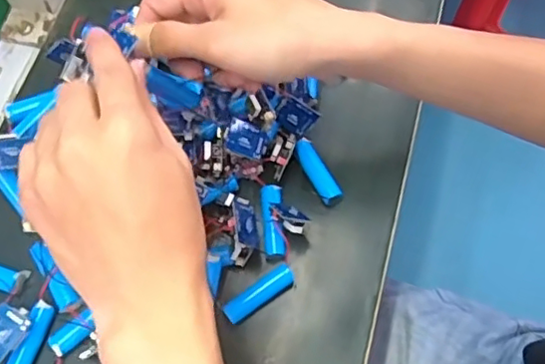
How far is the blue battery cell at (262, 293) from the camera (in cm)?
39.5
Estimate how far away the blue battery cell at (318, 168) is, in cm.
42.6
